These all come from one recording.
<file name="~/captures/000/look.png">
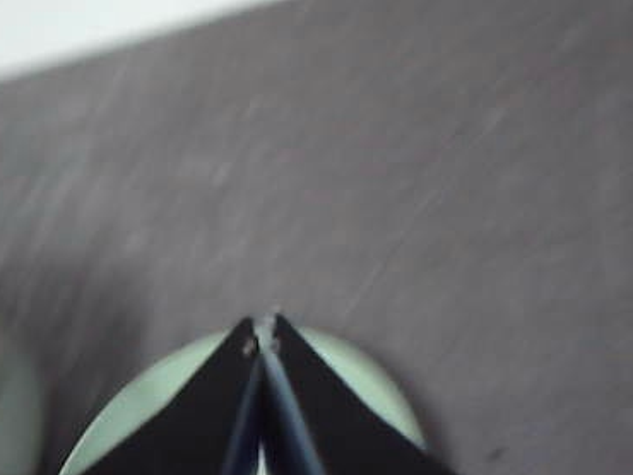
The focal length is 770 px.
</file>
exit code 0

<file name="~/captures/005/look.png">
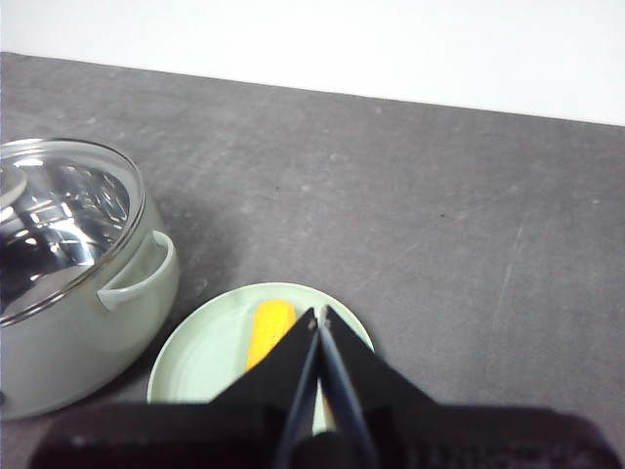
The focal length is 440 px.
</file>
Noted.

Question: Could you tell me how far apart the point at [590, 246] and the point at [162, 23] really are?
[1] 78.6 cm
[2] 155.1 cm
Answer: [1] 78.6 cm

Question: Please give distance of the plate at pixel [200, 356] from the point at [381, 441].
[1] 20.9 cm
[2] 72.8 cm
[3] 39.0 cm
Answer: [3] 39.0 cm

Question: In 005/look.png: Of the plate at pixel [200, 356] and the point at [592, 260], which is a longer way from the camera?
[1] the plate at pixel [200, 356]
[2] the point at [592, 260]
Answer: [2] the point at [592, 260]

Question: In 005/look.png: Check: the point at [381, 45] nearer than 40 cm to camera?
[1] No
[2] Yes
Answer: [1] No

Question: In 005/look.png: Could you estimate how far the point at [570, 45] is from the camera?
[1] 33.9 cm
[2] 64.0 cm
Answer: [2] 64.0 cm

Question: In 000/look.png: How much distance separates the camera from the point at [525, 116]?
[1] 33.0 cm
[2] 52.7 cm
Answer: [2] 52.7 cm

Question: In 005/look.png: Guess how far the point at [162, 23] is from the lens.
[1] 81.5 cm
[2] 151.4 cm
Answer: [1] 81.5 cm

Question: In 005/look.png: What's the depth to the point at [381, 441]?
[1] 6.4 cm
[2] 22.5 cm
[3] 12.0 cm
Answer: [1] 6.4 cm

